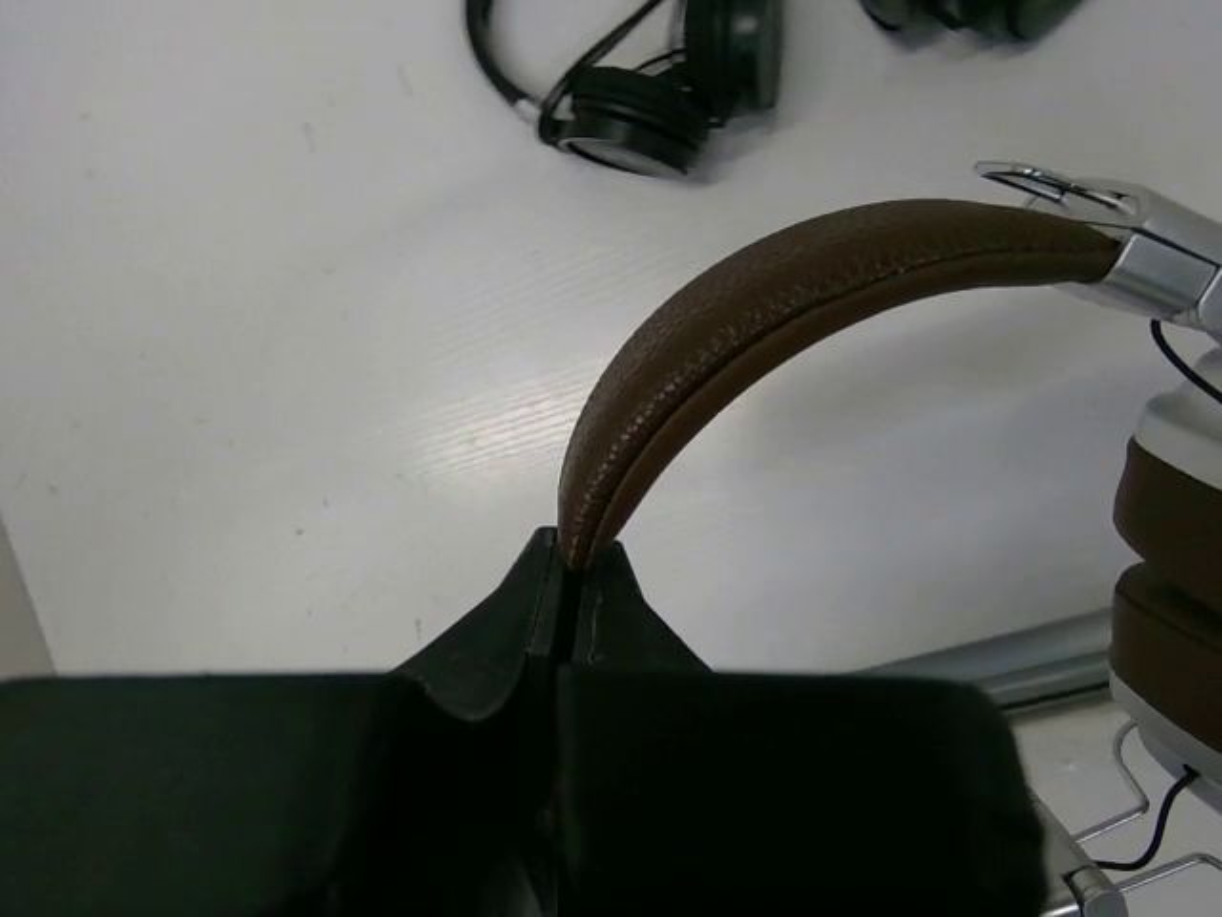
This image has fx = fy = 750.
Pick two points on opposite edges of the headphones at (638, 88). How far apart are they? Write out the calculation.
Real span ≈ 13.7 cm
Edges: (495, 88), (778, 88)
Apparent span = 778 − 495 = 283 px
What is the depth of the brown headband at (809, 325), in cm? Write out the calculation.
Real span ≈ 7.7 cm
Edges: (563, 464), (1018, 209)
Apparent span = √((1018 − 563)² + (464 − 209)²) = 522 px
Distance = focal length × real span / apparent span = 750 × 7.7 / 522 = 11.1 cm
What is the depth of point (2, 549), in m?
0.492
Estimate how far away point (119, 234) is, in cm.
45.6
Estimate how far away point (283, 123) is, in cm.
42.6
